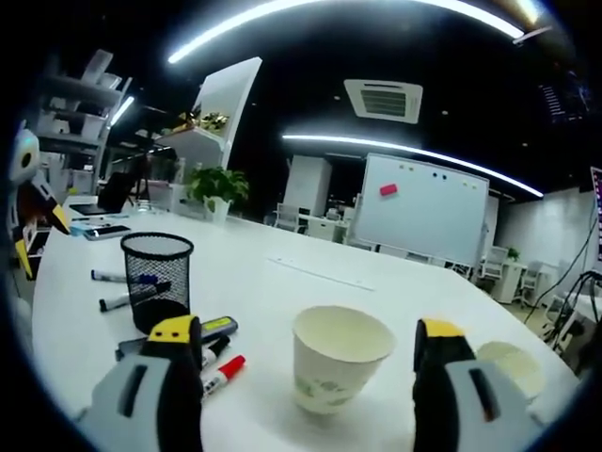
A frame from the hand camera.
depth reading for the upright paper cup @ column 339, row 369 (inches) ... 3.7
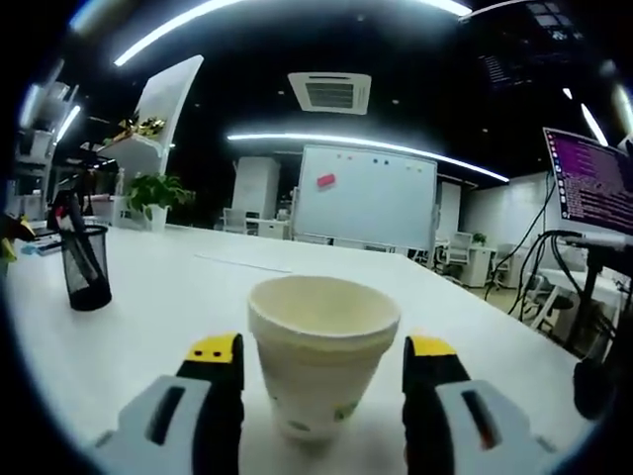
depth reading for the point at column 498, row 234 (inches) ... 144.8
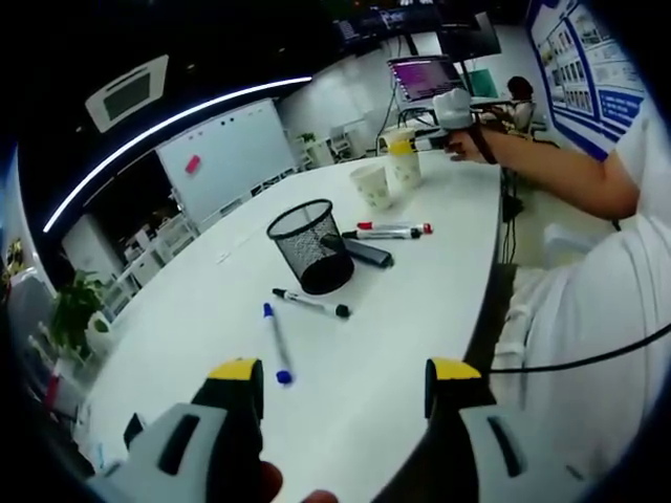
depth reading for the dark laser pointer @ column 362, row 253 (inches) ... 12.2
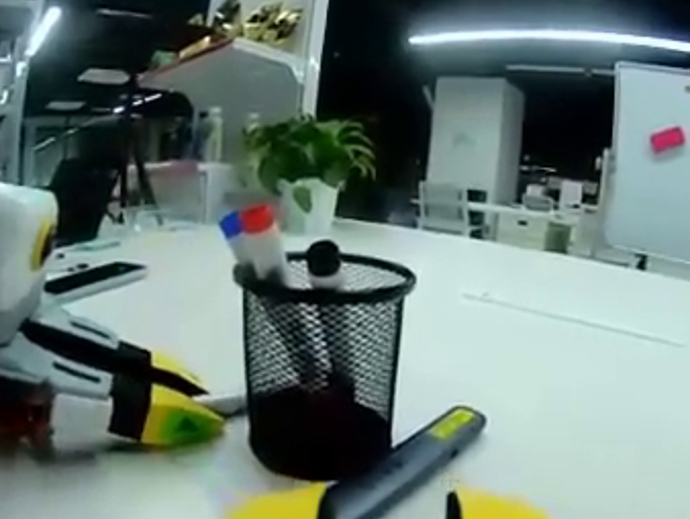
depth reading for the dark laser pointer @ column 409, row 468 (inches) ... 7.2
